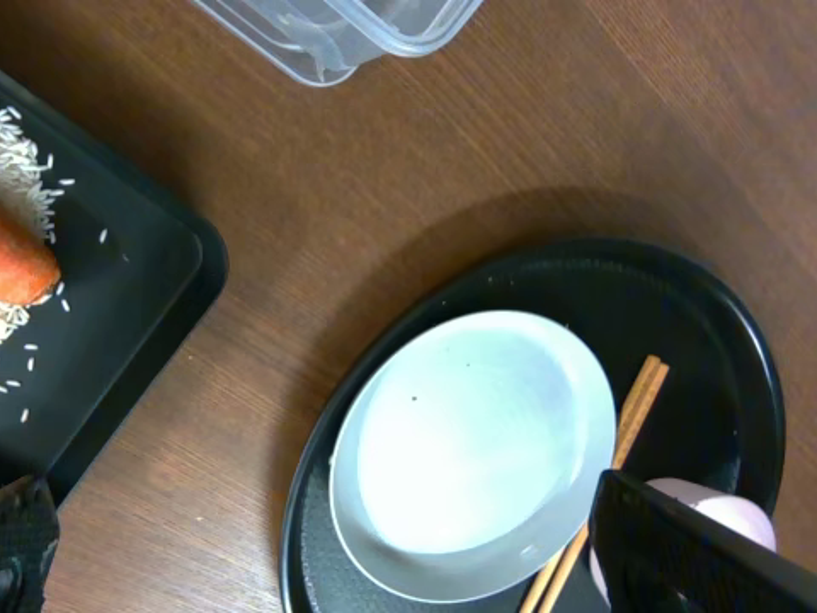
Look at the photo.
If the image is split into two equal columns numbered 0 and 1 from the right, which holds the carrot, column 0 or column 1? column 1
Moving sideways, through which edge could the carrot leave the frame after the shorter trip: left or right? left
